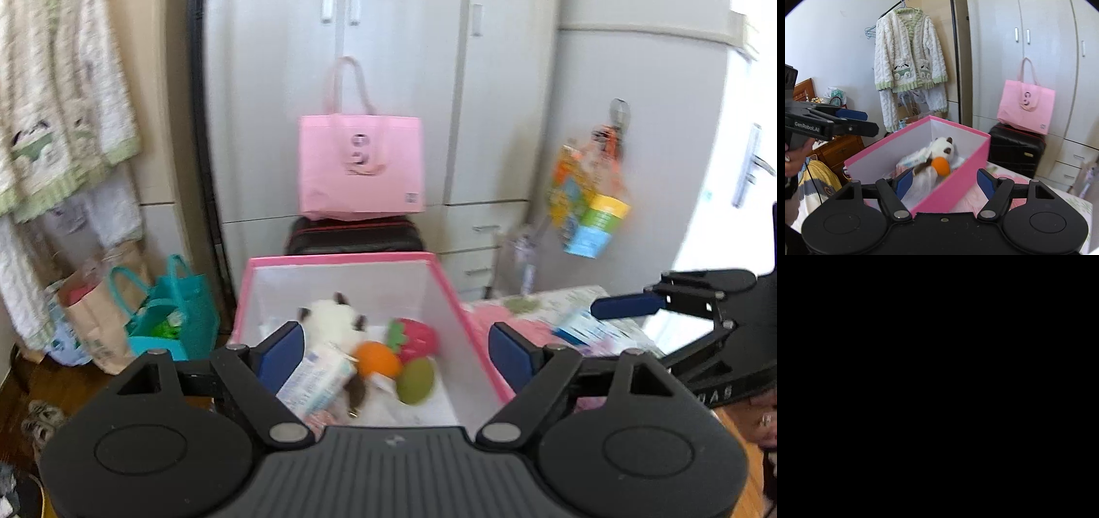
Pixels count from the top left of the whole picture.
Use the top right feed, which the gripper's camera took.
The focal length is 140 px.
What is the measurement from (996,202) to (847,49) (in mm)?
1608

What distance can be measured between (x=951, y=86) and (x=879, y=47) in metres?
0.674

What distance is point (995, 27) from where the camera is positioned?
0.663m

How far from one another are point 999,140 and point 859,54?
1464 millimetres

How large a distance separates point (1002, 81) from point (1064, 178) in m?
0.874

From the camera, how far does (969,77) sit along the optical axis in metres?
1.162

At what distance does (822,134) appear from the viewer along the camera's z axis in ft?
0.358

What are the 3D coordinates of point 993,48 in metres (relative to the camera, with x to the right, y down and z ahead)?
(0.309, -0.565, 0.745)

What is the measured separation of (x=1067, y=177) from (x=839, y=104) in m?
2.018

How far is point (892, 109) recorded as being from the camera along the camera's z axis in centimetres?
100.6

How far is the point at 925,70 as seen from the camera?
3.329ft

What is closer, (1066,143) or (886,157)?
(886,157)

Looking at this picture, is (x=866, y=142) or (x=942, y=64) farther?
(x=866, y=142)

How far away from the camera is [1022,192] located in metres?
0.081

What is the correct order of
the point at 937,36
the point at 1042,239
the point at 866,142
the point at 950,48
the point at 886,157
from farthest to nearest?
1. the point at 866,142
2. the point at 950,48
3. the point at 937,36
4. the point at 886,157
5. the point at 1042,239

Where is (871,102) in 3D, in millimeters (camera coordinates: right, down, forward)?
(-784, -396, 1399)

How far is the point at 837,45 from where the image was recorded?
0.889 metres

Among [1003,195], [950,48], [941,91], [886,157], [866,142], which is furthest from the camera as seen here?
[866,142]

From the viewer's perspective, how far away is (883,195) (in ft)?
0.231

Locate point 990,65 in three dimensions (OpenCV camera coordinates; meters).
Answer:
(0.295, -0.473, 0.820)

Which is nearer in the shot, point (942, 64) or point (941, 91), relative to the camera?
point (942, 64)

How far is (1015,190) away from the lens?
0.084 m

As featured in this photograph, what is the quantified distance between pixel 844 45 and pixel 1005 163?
1.701 metres
